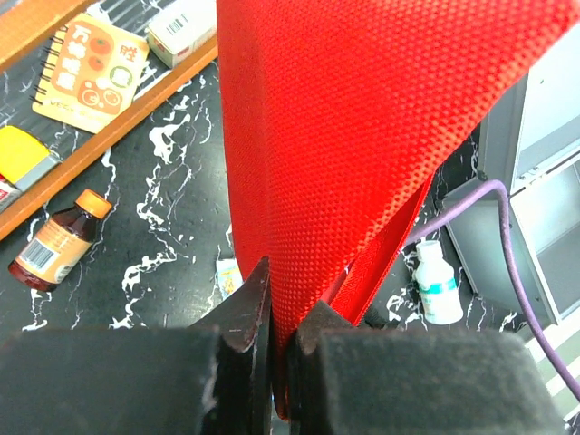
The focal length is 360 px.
**Set the gripper width for the brown bottle at 54,239: how wide is it?**
About 0.043 m.

**Which sits in front relative to the camera, the white bottle at 435,282 or the red fabric pouch?**
The red fabric pouch.

**Give me the range from the camera to the brown bottle at 54,239.**
About 0.318 m.

**How long is the brown bottle at 54,239 please?**
About 0.100 m.

